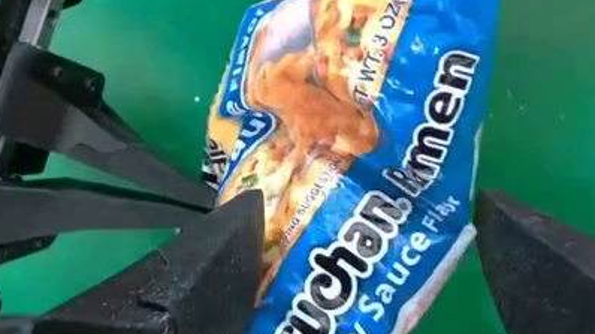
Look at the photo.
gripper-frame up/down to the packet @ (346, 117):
Up: 20 mm.
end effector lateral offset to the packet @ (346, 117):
Left: 8 mm.
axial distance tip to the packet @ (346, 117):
11 mm.
